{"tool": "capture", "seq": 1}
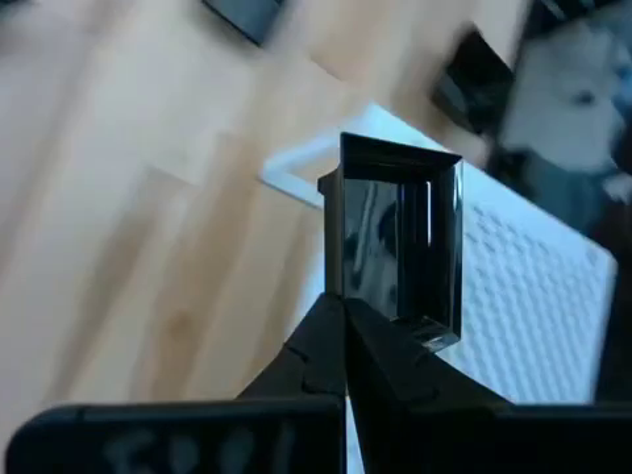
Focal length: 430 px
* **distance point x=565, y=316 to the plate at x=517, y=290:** 0.05 metres.
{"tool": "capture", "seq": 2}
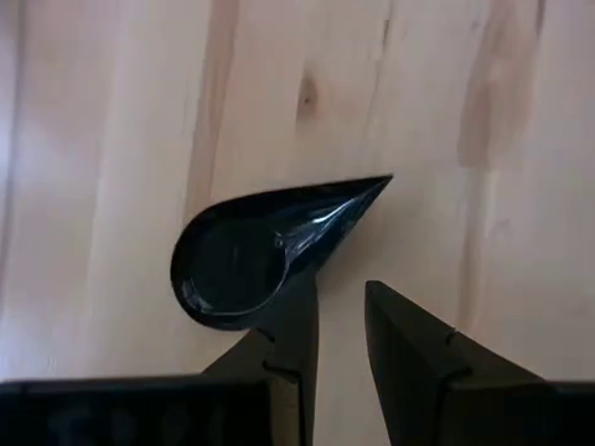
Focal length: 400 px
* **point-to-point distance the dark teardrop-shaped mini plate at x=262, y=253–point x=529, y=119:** 0.11 metres.
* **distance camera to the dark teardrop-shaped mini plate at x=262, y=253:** 0.15 metres.
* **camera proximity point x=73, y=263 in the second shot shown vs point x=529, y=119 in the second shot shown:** Point x=529, y=119 in the second shot shown.
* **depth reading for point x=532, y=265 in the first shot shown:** 0.26 metres.
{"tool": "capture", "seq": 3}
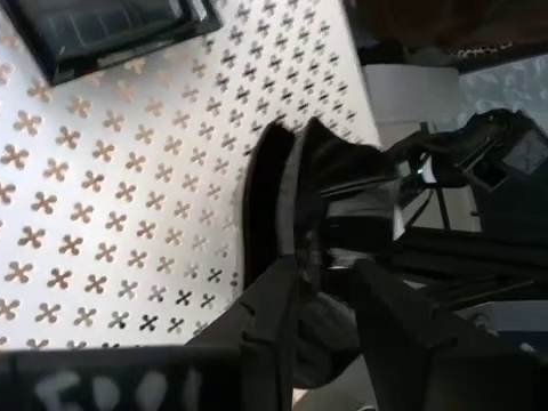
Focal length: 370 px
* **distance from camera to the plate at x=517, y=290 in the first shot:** 0.26 metres.
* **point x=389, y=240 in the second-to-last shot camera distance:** 0.15 metres.
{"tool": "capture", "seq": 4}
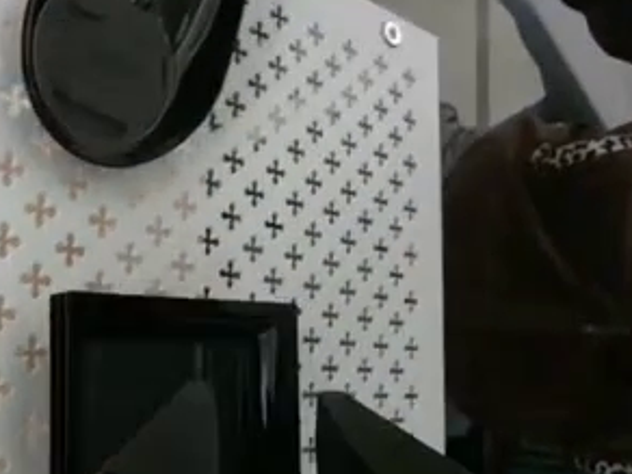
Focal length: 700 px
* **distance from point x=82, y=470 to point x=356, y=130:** 0.14 metres.
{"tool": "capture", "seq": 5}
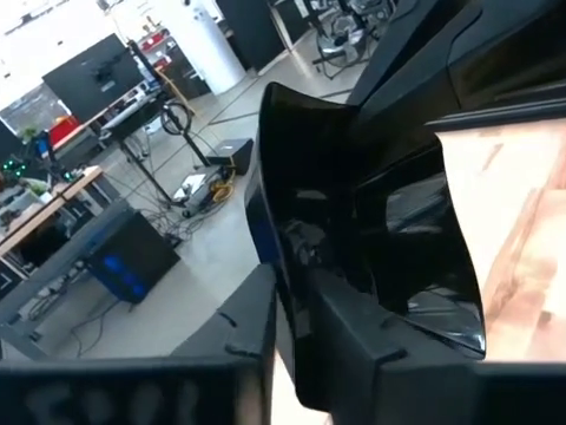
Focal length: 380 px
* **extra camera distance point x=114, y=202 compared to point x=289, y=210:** 2.65 metres.
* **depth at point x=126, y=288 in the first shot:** 0.29 metres.
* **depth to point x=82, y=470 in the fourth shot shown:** 0.13 metres.
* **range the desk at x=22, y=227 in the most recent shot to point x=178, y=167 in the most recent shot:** 1.79 metres.
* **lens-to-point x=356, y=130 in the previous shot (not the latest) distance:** 0.24 metres.
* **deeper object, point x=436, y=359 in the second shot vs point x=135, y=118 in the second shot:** Point x=135, y=118 in the second shot.
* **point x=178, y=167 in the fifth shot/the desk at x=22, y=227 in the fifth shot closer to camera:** The desk at x=22, y=227 in the fifth shot.
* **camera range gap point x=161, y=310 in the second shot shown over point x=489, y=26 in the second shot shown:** 0.03 metres.
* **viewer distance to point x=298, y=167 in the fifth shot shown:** 0.12 metres.
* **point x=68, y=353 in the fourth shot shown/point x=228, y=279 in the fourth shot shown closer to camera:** Point x=68, y=353 in the fourth shot shown.
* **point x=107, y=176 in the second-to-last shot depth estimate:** 0.16 metres.
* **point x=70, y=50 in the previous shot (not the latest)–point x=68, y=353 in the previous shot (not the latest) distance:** 0.07 metres.
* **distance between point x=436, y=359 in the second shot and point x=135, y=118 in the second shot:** 0.16 metres.
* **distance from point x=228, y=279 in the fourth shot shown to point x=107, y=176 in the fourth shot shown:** 0.04 metres.
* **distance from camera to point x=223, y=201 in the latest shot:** 3.25 metres.
